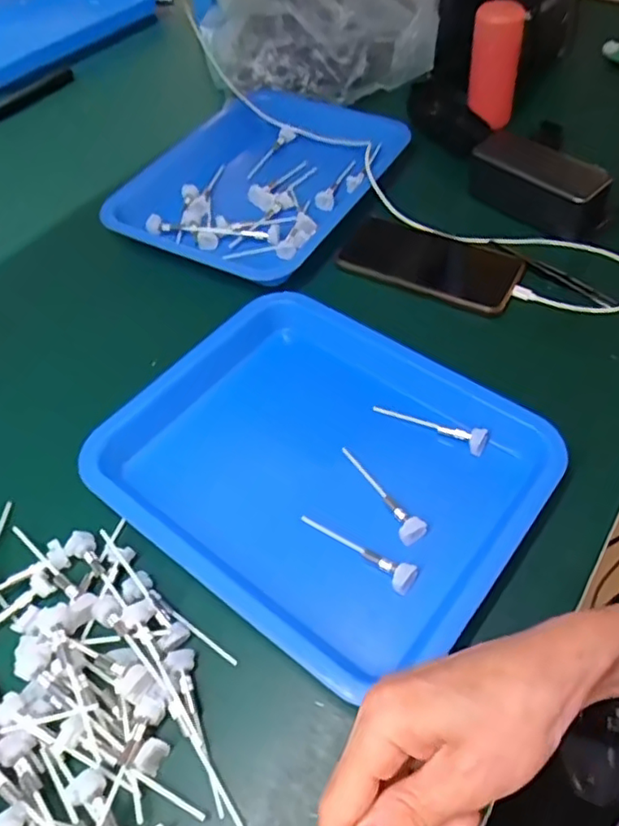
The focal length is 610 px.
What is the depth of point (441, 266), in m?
0.548
